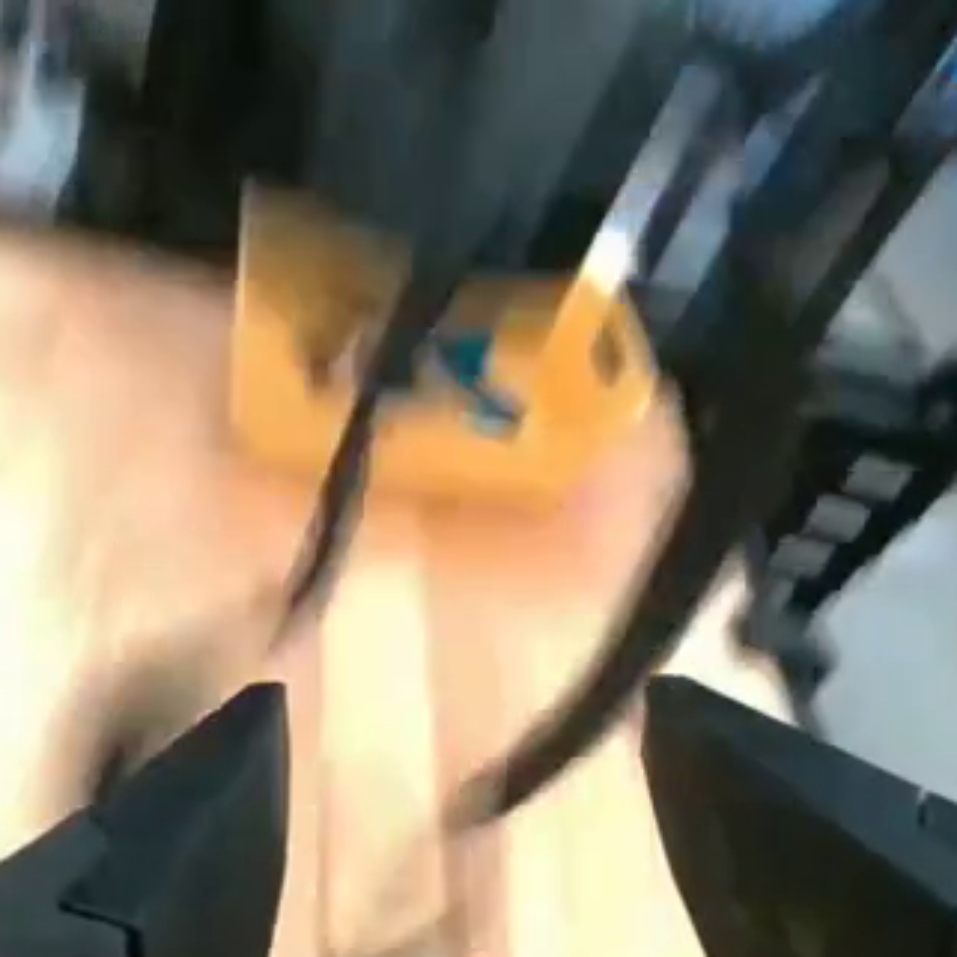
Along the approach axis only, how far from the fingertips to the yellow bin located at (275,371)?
~32.8 centimetres

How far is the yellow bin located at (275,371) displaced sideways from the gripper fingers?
5.3 centimetres to the left

